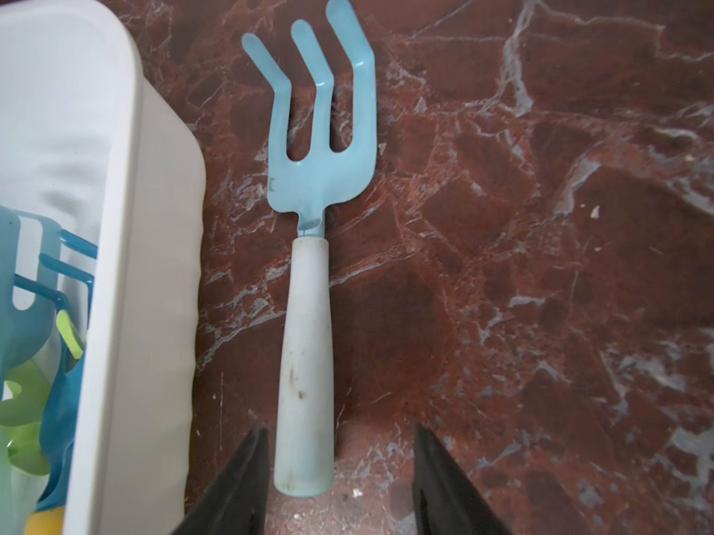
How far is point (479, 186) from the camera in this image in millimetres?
153

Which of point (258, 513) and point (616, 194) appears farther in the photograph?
point (616, 194)

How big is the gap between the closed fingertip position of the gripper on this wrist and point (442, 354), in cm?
6.6

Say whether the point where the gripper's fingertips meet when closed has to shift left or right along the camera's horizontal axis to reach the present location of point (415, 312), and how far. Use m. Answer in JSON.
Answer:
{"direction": "right", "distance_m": 0.033}

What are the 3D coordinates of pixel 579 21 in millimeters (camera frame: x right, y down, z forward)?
(112, -116, 160)

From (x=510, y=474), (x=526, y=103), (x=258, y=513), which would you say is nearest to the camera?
(x=258, y=513)

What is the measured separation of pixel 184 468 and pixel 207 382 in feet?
0.12

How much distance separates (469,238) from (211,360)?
144 millimetres

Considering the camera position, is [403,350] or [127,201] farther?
[403,350]

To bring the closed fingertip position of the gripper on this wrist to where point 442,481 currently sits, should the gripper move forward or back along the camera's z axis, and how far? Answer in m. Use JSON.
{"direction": "back", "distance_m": 0.024}

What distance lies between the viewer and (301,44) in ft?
0.50

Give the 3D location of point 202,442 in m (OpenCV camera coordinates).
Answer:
(-0.079, 0.083, 0.148)

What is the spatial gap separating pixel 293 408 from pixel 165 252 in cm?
7.9

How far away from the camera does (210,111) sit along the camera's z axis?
7.22 inches

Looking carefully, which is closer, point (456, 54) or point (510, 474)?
point (510, 474)

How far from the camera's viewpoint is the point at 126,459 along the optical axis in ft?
0.30

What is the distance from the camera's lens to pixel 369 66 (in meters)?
0.15

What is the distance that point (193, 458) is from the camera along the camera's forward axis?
0.482 feet

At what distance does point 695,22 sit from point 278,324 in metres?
0.24

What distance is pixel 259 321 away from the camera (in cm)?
15.6

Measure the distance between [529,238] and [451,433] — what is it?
90mm

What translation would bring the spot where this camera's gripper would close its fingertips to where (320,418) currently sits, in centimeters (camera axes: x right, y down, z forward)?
(-1.0, 0.7, 2.9)

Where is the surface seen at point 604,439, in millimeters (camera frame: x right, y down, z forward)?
(100, 65, 128)

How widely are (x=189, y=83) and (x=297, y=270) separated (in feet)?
0.49

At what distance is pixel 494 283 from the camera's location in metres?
0.14

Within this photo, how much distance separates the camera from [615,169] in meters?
0.15

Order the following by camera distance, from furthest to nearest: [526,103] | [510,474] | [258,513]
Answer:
[526,103], [510,474], [258,513]
